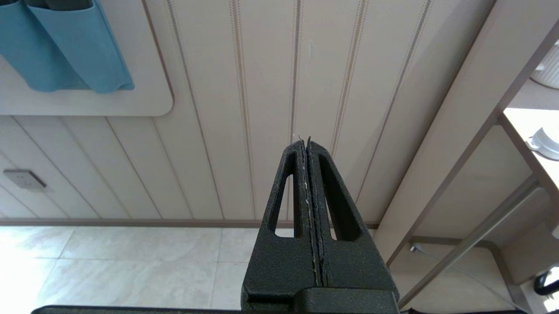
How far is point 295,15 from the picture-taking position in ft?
1.69

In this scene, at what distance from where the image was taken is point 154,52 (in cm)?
55.6

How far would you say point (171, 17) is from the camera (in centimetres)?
51.9

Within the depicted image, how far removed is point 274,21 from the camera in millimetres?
523

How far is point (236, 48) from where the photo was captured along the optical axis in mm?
565

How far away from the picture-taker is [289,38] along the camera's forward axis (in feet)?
1.79

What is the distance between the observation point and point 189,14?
0.51 m

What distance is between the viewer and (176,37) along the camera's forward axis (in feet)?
1.80

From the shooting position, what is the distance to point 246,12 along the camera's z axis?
1.679 feet
